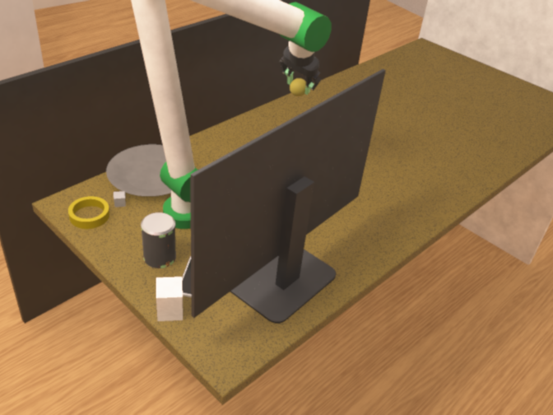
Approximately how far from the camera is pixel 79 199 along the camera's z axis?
4.886 ft

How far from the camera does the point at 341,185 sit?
4.490 feet

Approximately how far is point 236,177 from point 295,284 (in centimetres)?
40.9

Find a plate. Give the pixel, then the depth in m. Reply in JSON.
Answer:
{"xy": [138, 170], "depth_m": 1.634}

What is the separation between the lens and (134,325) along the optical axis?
2140 mm

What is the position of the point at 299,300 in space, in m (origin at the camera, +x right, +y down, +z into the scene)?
(0.051, 0.202, 1.314)

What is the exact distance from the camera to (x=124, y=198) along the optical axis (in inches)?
59.23

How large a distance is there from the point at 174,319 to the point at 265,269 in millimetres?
243

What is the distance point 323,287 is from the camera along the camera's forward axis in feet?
4.456

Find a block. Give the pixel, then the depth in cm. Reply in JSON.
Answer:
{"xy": [119, 199], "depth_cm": 150.4}

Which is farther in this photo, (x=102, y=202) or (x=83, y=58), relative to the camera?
(x=83, y=58)

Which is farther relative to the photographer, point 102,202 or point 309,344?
point 309,344

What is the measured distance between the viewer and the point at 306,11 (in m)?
1.280

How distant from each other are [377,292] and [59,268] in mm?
1187

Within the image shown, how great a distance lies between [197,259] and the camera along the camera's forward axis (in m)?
1.053

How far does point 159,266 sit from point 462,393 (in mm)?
1223

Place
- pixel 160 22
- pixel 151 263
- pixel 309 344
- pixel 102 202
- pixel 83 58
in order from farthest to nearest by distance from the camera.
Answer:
1. pixel 309 344
2. pixel 83 58
3. pixel 102 202
4. pixel 151 263
5. pixel 160 22

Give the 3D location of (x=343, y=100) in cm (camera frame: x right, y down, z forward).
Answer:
(13.0, -20.7, 118.7)

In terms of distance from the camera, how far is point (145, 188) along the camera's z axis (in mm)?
1576
